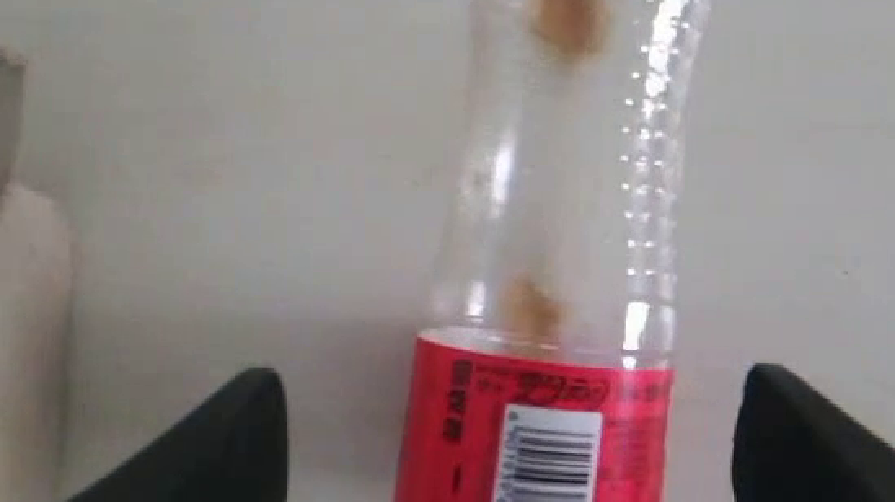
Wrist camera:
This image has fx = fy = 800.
Operator check: the bottle located at (555, 341) left or right of TCP? Format: JSON
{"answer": "right"}
Along the direction of approach, how far does the bottle located at (555, 341) lie ahead of the tips? (Unit: cm) Format: JSON
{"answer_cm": 9.1}
